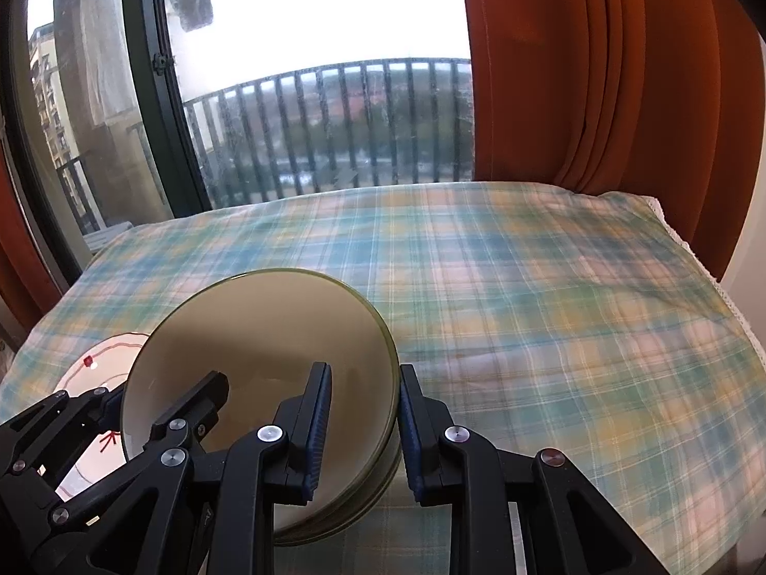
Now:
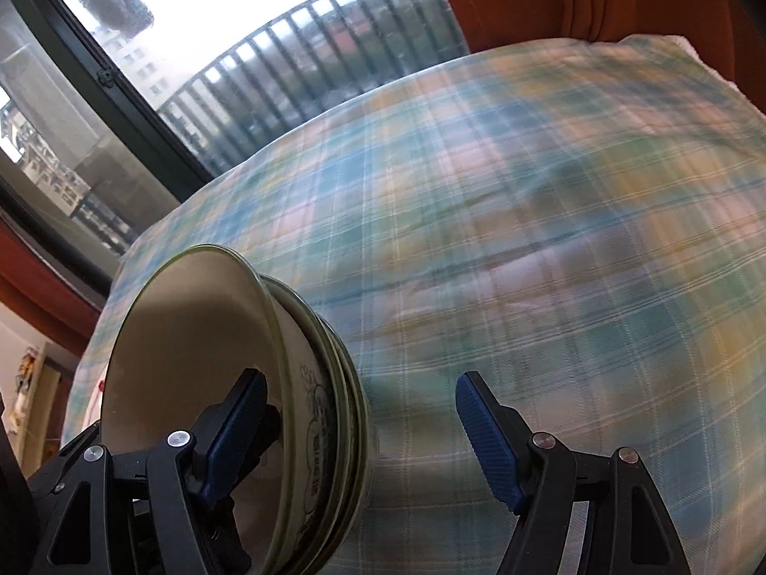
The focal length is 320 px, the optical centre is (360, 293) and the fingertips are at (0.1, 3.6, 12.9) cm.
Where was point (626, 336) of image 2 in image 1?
[544, 414]
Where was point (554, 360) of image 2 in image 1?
[494, 422]
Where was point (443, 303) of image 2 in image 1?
[423, 374]
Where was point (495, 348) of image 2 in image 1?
[455, 409]
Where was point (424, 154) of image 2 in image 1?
[421, 260]
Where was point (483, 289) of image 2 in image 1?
[452, 370]
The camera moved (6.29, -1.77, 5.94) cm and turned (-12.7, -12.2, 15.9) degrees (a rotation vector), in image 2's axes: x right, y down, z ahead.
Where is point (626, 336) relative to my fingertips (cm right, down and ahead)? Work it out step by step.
In image 1: (544, 414)
Lens distortion: too large to triangulate
Estimated depth ~ 11.5 cm
Right of the camera ~ 13.1 cm
Down from the camera ~ 2.1 cm
From the fingertips = (right, down, depth) - fingertips = (13.1, 2.1, 11.5) - (0.1, 3.6, 12.9) = (13.0, -1.5, -1.4) cm
Between the fingers? no
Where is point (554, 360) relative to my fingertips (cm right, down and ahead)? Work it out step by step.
In image 1: (494, 422)
Lens distortion: too large to triangulate
Estimated depth ~ 13.0 cm
Right of the camera ~ 9.3 cm
Down from the camera ~ 3.2 cm
From the fingertips = (right, down, depth) - fingertips = (9.3, 3.2, 13.0) - (0.1, 3.6, 12.9) = (9.2, -0.4, 0.1) cm
Between the fingers? no
